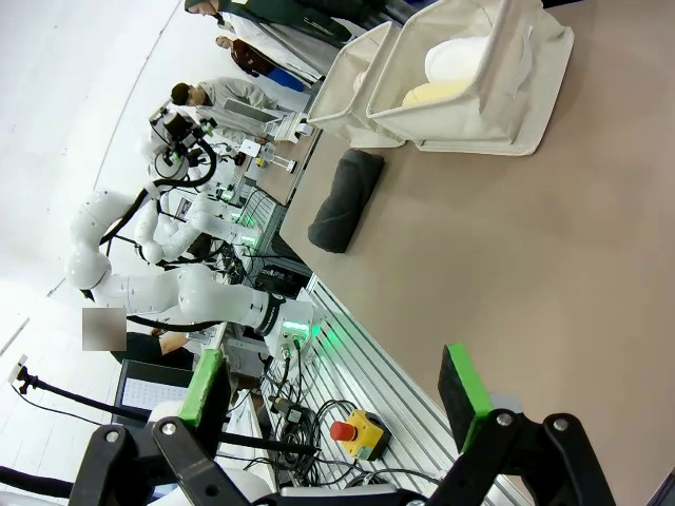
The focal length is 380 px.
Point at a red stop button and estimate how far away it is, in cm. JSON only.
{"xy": [339, 431], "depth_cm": 66.2}
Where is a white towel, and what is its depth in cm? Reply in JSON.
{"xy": [465, 56], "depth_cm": 47.9}
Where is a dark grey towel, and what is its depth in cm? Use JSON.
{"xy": [346, 198], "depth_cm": 72.9}
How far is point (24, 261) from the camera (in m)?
4.01
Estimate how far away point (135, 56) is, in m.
4.17
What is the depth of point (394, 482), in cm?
60.4
